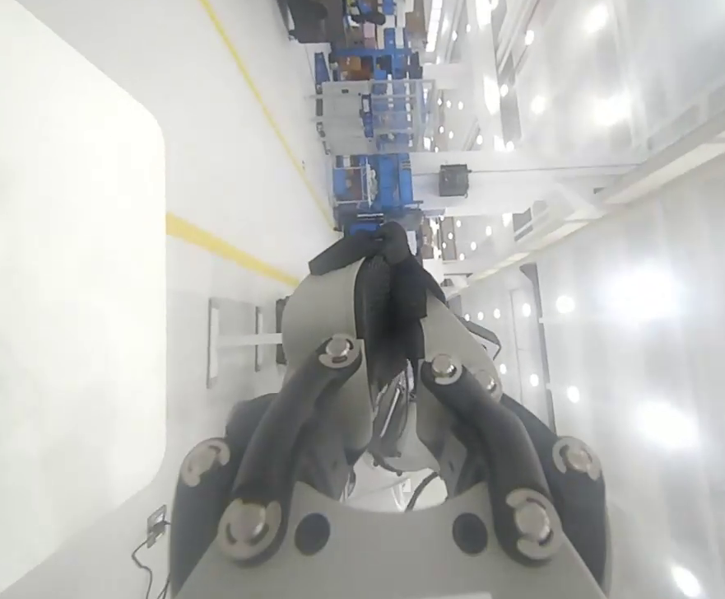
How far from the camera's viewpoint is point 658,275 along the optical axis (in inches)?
164.64

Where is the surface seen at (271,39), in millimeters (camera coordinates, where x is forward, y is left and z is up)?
(3383, 842, 2473)

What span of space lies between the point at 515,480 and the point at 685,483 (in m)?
5.462

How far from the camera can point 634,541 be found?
433.0 centimetres

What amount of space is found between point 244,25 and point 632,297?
5301 millimetres

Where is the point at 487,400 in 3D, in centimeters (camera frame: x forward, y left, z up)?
(8.2, -2.9, -2.2)

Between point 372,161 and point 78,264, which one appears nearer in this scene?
point 78,264

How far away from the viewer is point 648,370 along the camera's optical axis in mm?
4310

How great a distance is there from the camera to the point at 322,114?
5426mm

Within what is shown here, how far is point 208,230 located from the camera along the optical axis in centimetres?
226.5

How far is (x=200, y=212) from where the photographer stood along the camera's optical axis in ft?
7.091

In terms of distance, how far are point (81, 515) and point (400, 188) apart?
6365 mm

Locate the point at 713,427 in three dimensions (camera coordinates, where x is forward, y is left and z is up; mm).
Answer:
(3536, -3646, -1303)

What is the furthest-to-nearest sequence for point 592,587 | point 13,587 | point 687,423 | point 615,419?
point 615,419 > point 687,423 > point 13,587 > point 592,587

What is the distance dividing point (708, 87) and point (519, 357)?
4895 mm

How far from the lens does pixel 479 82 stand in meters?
6.017

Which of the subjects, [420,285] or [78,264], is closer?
[420,285]

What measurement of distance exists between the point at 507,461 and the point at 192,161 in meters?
2.370

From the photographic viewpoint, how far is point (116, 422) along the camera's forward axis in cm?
55.3

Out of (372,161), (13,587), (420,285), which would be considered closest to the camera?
(420,285)

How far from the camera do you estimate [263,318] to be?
3.107 metres

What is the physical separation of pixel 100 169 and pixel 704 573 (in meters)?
5.679

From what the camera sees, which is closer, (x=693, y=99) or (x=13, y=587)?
(x=13, y=587)
